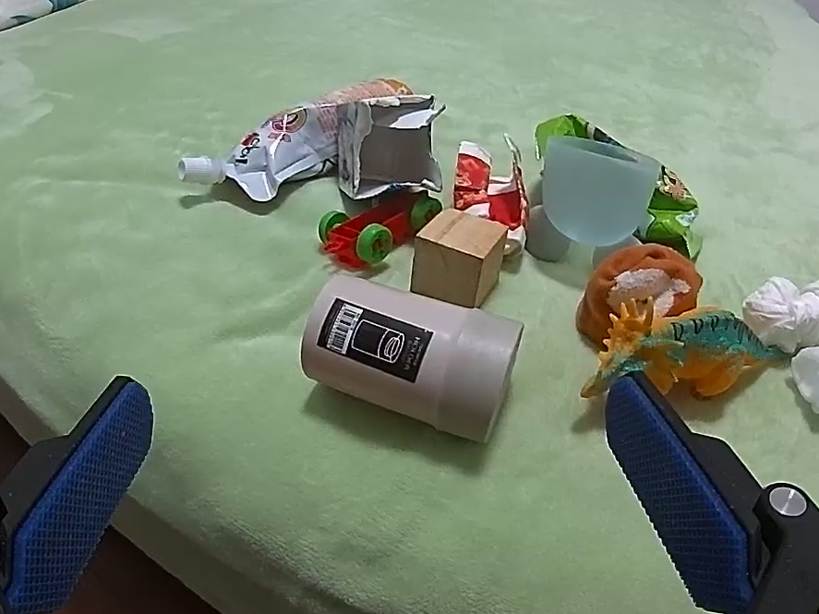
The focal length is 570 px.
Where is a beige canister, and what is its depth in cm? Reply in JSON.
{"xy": [408, 356], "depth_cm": 20.5}
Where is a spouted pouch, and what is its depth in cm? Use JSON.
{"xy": [285, 155], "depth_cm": 36.2}
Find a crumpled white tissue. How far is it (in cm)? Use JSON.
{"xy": [812, 304], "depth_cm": 23.0}
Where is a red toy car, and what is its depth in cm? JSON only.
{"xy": [378, 221], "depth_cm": 32.2}
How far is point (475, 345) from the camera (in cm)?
20.1
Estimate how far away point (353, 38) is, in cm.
67.6
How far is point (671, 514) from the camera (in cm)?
8.1
